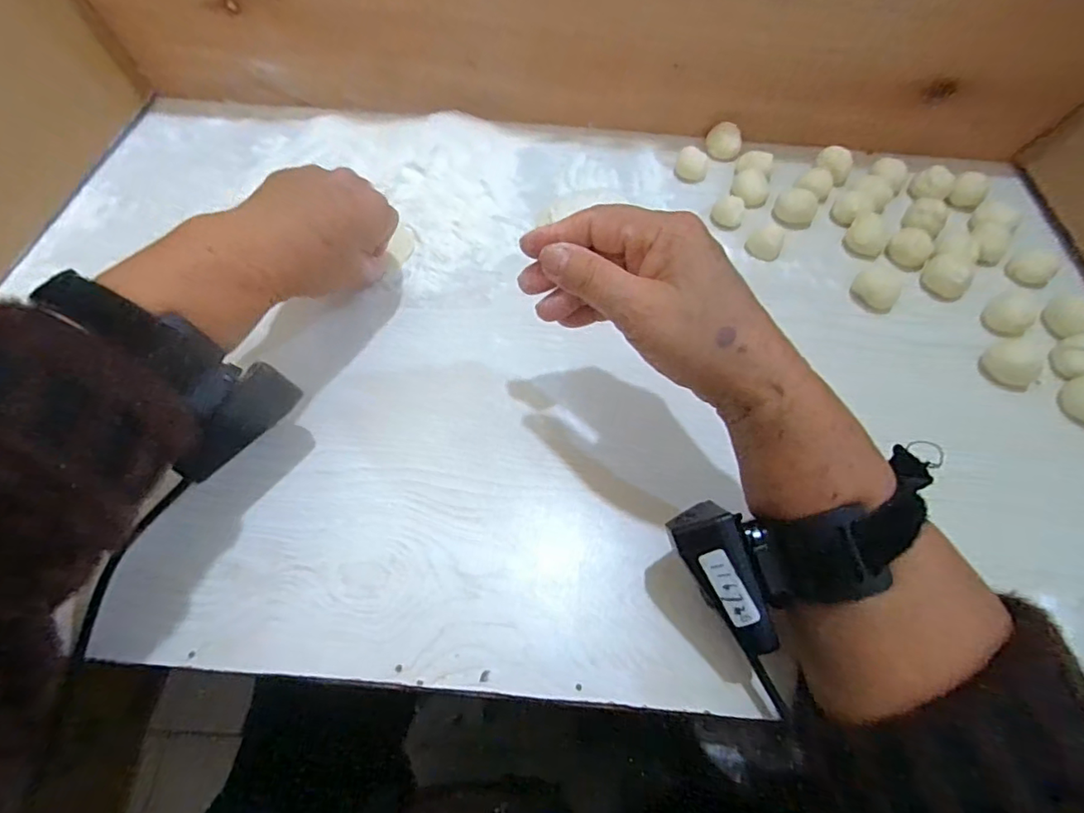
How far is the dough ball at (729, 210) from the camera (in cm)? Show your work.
Opposite edges: (709, 212), (745, 212)
Physical size ≈ 2.8 cm
Apparent size = 745 − 709 = 36 px
Focal length ≈ 550 px
Depth = focal length × physical size ÷ apparent size = 550 × 2.8 ÷ 36 = 42.8 cm
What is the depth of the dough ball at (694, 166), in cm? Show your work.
Opposite edges: (692, 145), (692, 183)
Physical size ≈ 3.2 cm
Apparent size = 183 − 145 = 38 px
Depth = focal length × physical size ÷ apparent size = 550 × 3.2 ÷ 38 = 46.3 cm
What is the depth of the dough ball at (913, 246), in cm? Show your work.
Opposite edges: (924, 230), (896, 265)
Physical size ≈ 3.5 cm
Apparent size = √((924 − 896)² + (265 − 230)²) = 45 px
Depth = focal length × physical size ÷ apparent size = 550 × 3.5 ÷ 45 = 42.8 cm
